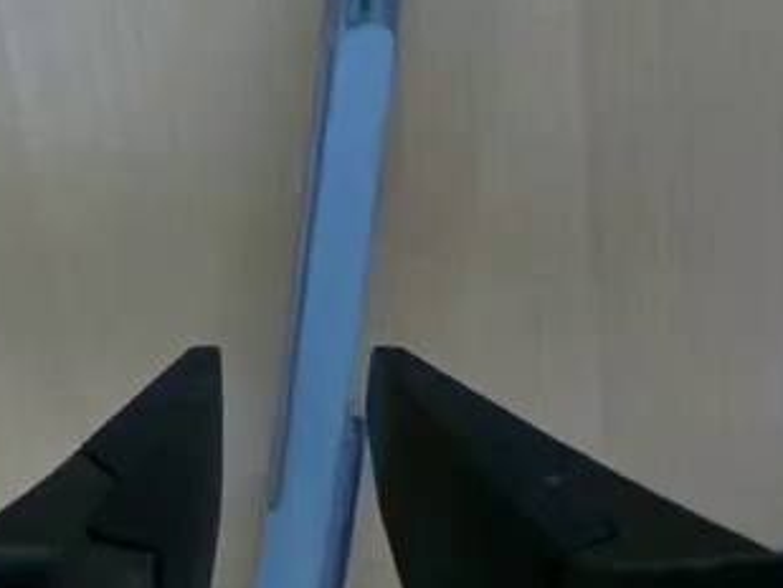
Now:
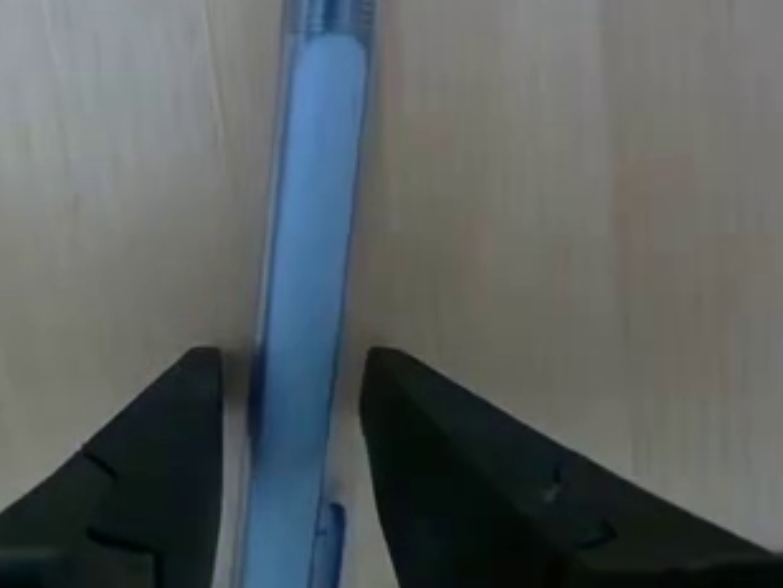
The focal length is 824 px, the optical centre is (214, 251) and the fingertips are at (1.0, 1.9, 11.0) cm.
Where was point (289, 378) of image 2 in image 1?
[323, 316]
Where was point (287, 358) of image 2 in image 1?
[321, 304]
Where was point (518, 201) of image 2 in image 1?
[507, 172]
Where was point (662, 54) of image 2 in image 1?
[626, 50]
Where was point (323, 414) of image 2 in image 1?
[351, 346]
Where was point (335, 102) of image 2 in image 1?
[369, 86]
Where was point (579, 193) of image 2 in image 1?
[556, 167]
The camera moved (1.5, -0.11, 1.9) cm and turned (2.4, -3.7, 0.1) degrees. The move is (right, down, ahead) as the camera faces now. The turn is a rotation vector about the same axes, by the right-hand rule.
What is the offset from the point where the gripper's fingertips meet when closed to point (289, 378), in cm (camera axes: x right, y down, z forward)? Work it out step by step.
In image 1: (323, 316)
Lens distortion: small
Without the rotation = (323, 316) rotated by (-2.4, 3.7, -0.1) degrees = (378, 352)
Parallax in x = 378 − 289 = 89 px
Pixels from centre = 378 − 214 = 164 px
Depth = (focal length × move right − pixels from centre × move ahead) ÷ parallax = (824 × 1.5 − 164 × 1.9) ÷ 89 = (1236 − 311.6) ÷ 89 = 924.4 ÷ 89 = 10.4 cm
Right of the camera = (x − centre x) × depth ÷ focal length = (289 − 214) × 10.4 ÷ 824 = 0.9 cm
Down from the camera = (y − centre y) × depth ÷ focal length = (378 − 251) × 10.4 ÷ 824 = 1.6 cm
From the fingertips = (right, down, depth) − fingertips = (0.9, 1.6, 10.4) − (1.0, 1.9, 11.0) = (-0.1, -0.3, -0.6) cm
Between the fingers? yes
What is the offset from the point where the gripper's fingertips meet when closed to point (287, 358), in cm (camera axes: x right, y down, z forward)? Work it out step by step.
In image 1: (321, 304)
Lens distortion: small
Without the rotation = (321, 304) rotated by (-2.4, 3.7, -0.1) degrees = (376, 339)
Parallax in x = 376 − 287 = 89 px
Pixels from centre = 376 − 214 = 162 px
Depth = (focal length × move right − pixels from centre × move ahead) ÷ parallax = (824 × 1.5 − 162 × 1.9) ÷ 89 = (1236 − 307.8) ÷ 89 = 928.2 ÷ 89 = 10.4 cm
Right of the camera = (x − centre x) × depth ÷ focal length = (287 − 214) × 10.4 ÷ 824 = 0.9 cm
Down from the camera = (y − centre y) × depth ÷ focal length = (358 − 251) × 10.4 ÷ 824 = 1.4 cm
From the fingertips = (right, down, depth) − fingertips = (0.9, 1.4, 10.4) − (1.0, 1.9, 11.0) = (-0.1, -0.5, -0.6) cm
Between the fingers? yes
